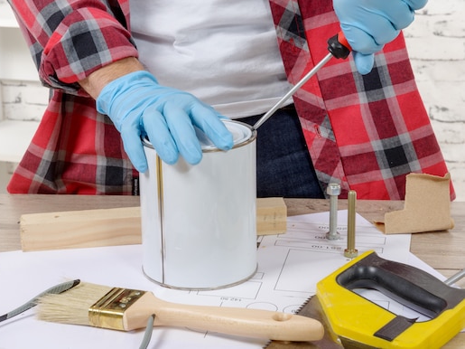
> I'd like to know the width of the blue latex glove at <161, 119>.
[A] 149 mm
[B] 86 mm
B
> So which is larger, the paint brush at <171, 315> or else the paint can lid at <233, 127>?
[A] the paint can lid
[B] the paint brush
B
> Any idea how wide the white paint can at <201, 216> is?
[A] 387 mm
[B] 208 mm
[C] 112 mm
C
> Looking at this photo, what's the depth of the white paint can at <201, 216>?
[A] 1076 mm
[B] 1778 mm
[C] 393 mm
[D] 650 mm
A
